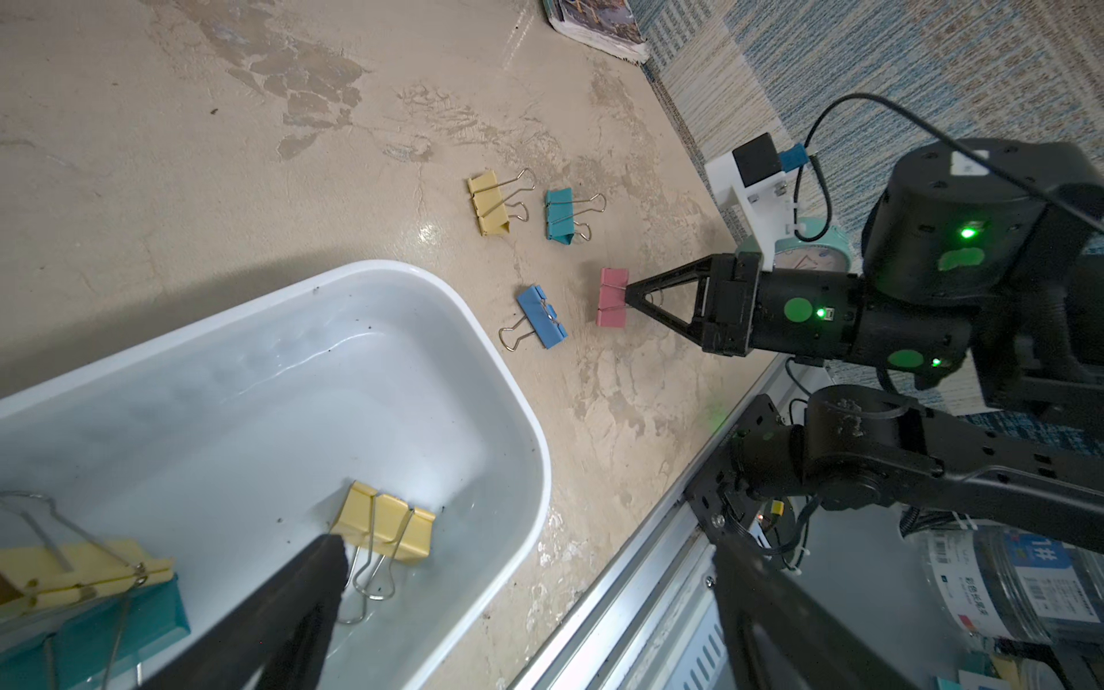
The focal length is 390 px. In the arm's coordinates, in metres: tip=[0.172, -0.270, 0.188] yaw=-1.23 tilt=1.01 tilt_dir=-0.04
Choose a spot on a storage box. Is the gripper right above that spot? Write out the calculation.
Storage box: pixel (269, 388)
Where the gripper would land: (396, 537)
Gap right in the picture: about -0.075 m
Gap up in the picture: about 0.069 m
Picture right, in the arm's axes = (cos(yaw), sin(yaw)) = (cos(-1.23), sin(-1.23)) = (0.334, -0.942)
Picture up, in the arm's axes = (-sin(yaw), cos(yaw)) = (0.942, 0.334)
Move = gap right * picture right + gap up * picture up = -0.075 * (0.334, -0.942) + 0.069 * (0.942, 0.334) = (0.040, 0.094) m
Goal = tip + move = (0.172, -0.270) + (0.040, 0.094) = (0.212, -0.176) m
Length of the move = sqrt(0.040^2 + 0.094^2) = 0.102 m
Lined up (within 0.02 m)? 0.102 >= 0.02, so no
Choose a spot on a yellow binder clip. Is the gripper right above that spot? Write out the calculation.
Yellow binder clip: pixel (388, 525)
Where the gripper would land: (396, 537)
Gap right in the picture: about -0.005 m
Gap up in the picture: about 0.005 m
Picture right, in the arm's axes = (cos(yaw), sin(yaw)) = (cos(-1.23), sin(-1.23)) = (0.334, -0.942)
Picture up, in the arm's axes = (-sin(yaw), cos(yaw)) = (0.942, 0.334)
Move = gap right * picture right + gap up * picture up = -0.005 * (0.334, -0.942) + 0.005 * (0.942, 0.334) = (0.003, 0.006) m
Goal = tip + move = (0.172, -0.270) + (0.003, 0.006) = (0.175, -0.264) m
Length of the move = sqrt(0.003^2 + 0.006^2) = 0.007 m
Lined up (within 0.02 m)? 0.007 < 0.02, so yes
